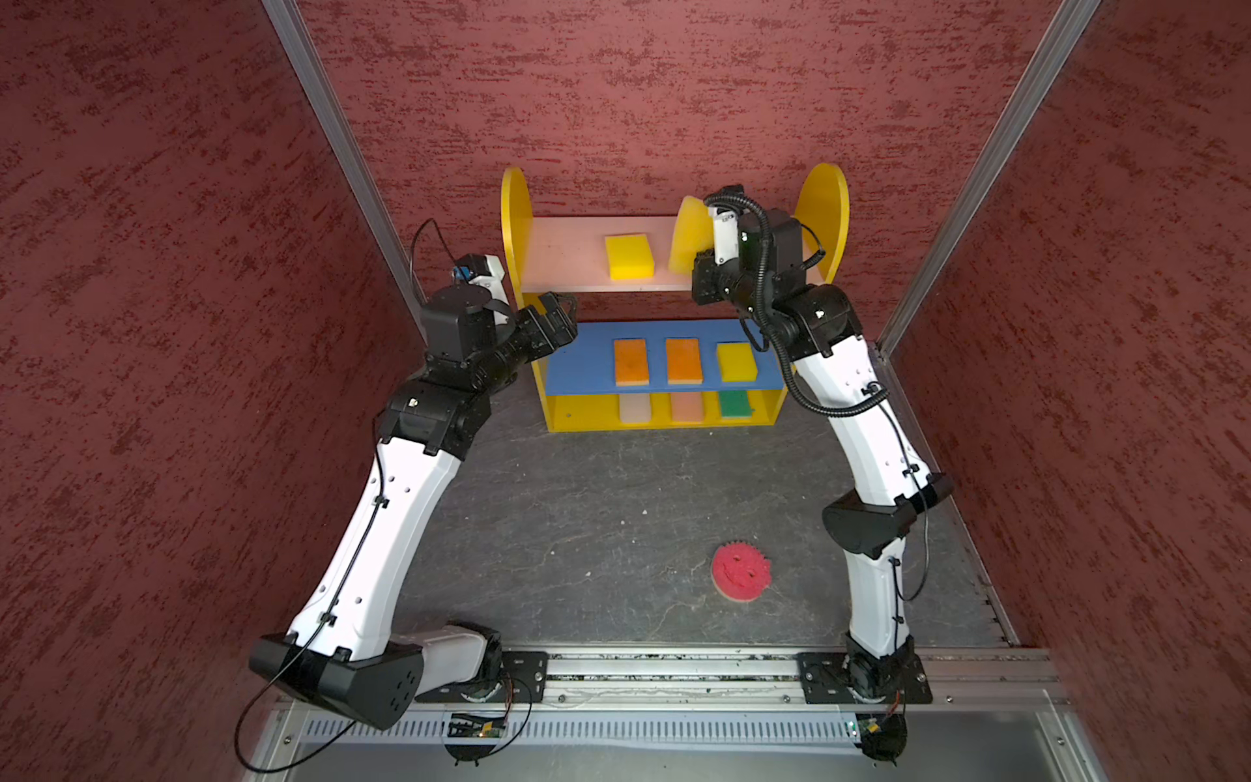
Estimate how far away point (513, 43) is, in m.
0.76
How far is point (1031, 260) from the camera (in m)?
0.82
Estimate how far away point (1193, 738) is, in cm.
57.5
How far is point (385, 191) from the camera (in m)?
0.96
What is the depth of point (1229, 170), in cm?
54.5
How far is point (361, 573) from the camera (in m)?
0.40
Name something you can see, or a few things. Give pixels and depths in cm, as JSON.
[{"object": "small yellow square sponge", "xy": [738, 365], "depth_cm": 96.2}, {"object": "green sponge", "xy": [734, 402], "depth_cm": 107.9}, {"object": "salmon pink sponge", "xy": [687, 406], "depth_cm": 105.9}]
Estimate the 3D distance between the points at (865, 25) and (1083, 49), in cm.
33.5
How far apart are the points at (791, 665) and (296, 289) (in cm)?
102.0
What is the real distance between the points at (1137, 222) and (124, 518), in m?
1.30
